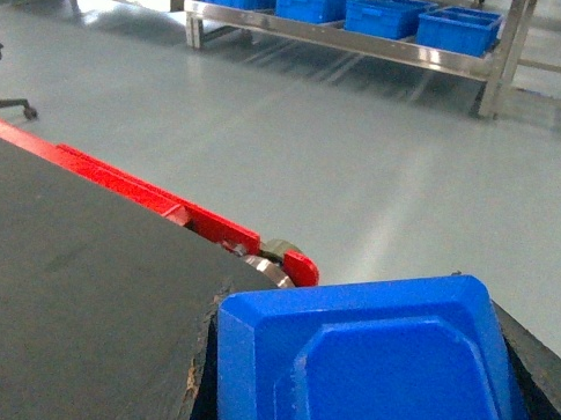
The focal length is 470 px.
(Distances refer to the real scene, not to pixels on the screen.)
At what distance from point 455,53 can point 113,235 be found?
7.509 ft

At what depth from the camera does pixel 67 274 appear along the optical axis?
440 mm

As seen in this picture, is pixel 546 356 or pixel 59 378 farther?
pixel 59 378

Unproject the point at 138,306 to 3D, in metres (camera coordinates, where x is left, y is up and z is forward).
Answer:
(0.123, -0.083, 0.414)

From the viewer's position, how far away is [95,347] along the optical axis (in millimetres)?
380

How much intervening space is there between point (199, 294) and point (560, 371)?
0.38 meters

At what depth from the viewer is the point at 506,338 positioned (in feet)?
0.25

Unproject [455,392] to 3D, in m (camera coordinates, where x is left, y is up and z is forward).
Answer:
(-0.025, -0.026, 0.066)

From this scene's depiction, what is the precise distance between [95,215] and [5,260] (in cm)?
9.4

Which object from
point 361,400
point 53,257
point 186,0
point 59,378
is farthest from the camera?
point 186,0

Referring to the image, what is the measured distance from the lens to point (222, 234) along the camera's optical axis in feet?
1.70

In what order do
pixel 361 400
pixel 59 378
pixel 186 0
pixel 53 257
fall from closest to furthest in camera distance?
pixel 361 400 → pixel 59 378 → pixel 53 257 → pixel 186 0

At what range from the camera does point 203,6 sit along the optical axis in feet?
9.53

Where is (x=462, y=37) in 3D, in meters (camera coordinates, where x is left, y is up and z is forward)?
(-0.917, 0.872, 2.294)

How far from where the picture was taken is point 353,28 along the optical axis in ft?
8.49

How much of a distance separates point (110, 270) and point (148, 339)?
0.09 m

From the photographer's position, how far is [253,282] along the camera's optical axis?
44.9cm

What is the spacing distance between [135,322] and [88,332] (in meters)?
0.04

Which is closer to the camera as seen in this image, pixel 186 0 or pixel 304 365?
pixel 304 365

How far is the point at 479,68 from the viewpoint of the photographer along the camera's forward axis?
2.31 metres

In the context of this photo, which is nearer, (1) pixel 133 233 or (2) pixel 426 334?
(2) pixel 426 334

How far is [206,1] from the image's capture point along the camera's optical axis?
2.90 meters
